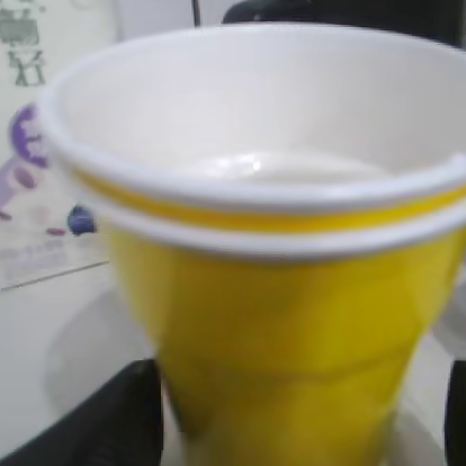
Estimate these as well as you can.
the yellow cup at pixel x=285, y=298 from gripper fingertips: 6.0 cm.
